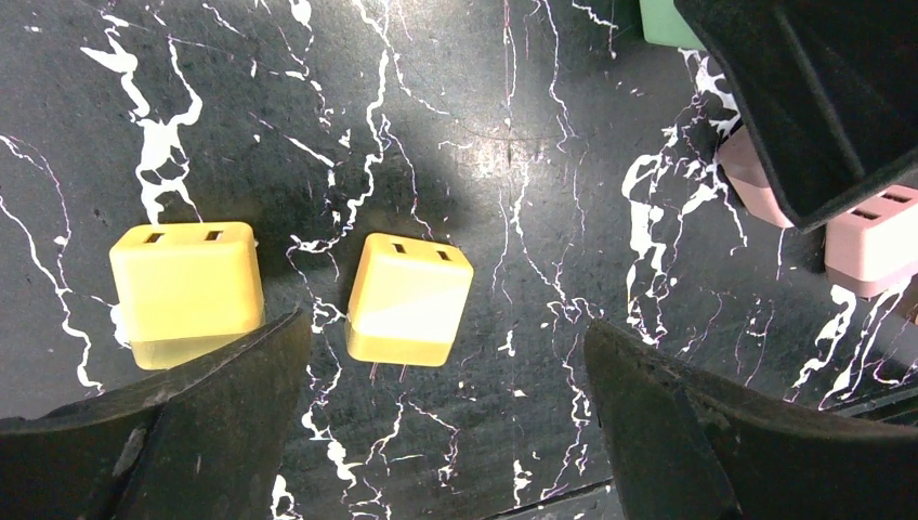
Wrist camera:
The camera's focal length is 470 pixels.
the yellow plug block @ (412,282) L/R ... Left.
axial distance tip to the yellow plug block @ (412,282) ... 23 mm.
